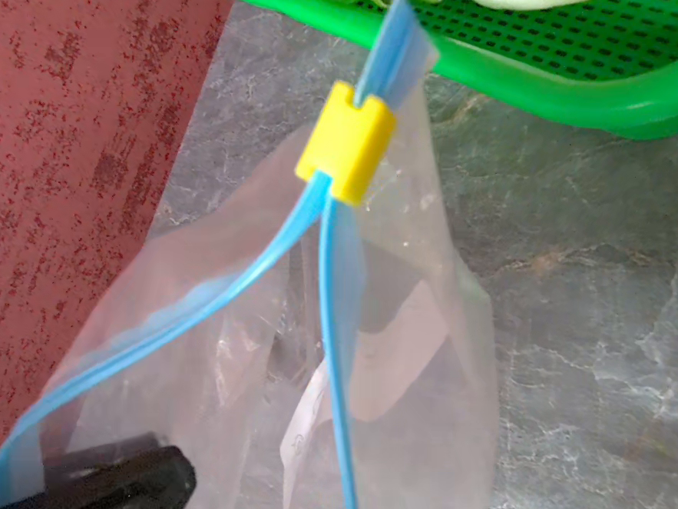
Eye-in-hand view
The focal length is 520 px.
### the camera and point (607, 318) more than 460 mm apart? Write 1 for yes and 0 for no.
0

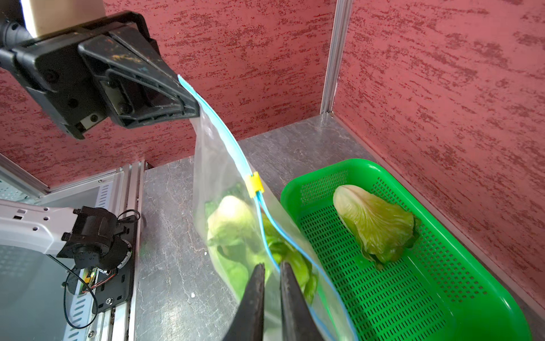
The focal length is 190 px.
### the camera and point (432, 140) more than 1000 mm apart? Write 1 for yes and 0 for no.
0

